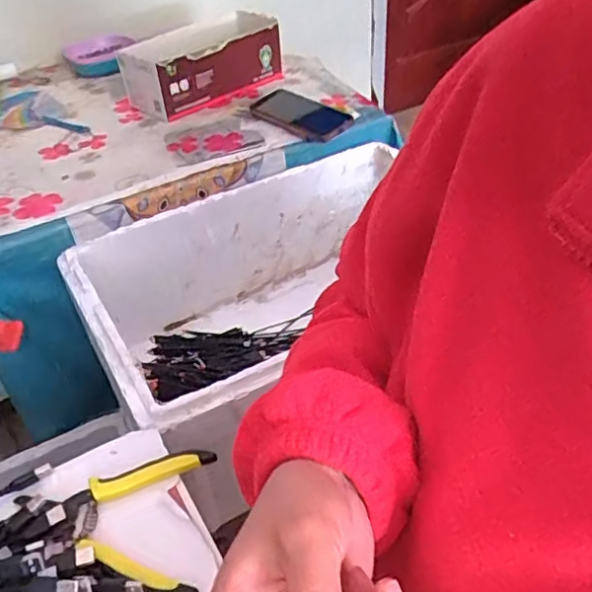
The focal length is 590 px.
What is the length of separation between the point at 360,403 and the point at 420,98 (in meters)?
1.89

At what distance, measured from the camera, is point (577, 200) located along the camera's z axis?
0.666 ft

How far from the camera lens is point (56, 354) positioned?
0.89 m

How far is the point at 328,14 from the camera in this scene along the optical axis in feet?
5.40

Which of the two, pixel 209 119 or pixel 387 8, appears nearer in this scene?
pixel 209 119

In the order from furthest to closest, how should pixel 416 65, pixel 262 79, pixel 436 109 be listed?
pixel 416 65
pixel 262 79
pixel 436 109

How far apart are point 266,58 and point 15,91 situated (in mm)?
468

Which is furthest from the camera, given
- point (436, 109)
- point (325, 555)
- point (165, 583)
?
point (165, 583)

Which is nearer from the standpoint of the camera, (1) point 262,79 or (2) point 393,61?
(1) point 262,79

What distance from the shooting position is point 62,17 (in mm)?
1061

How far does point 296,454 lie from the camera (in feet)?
0.97

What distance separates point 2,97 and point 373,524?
1018 mm

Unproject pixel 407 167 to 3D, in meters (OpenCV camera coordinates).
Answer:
(0.055, -0.064, 0.295)

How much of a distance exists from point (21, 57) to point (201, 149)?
1.918ft

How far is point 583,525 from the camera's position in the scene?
0.22 m

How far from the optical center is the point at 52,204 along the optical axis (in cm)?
78.4

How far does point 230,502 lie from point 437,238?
530mm

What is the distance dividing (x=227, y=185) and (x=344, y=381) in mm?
585

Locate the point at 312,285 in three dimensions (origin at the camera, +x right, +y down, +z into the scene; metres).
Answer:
(0.027, -0.017, 0.993)

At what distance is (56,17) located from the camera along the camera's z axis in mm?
1064

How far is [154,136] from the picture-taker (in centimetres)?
91.3

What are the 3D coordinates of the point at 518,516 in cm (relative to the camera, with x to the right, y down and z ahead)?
(9.1, 9.0, 24.2)

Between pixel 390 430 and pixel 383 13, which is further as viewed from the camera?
pixel 383 13
